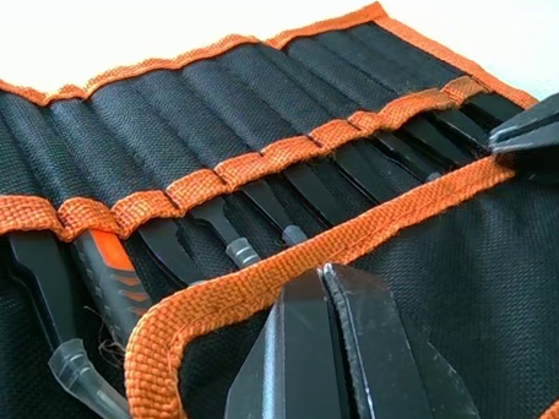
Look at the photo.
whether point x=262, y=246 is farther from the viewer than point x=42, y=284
Yes.

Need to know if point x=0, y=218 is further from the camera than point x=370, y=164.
No.

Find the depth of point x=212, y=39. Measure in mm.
206mm.

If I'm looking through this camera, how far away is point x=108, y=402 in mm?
85mm.

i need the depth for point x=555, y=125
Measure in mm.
139mm.

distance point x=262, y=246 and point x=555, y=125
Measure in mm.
92mm.

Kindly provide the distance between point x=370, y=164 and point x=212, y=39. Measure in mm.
97mm.

